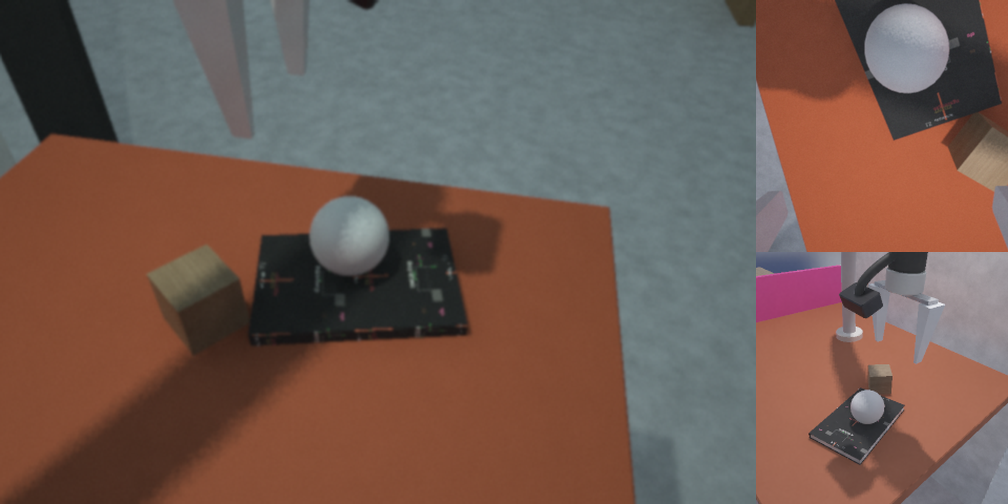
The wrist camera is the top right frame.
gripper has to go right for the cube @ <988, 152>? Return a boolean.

True

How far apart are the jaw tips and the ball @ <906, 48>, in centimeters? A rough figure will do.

Something like 10cm.

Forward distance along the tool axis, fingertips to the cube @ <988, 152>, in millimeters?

Roughly 106mm.

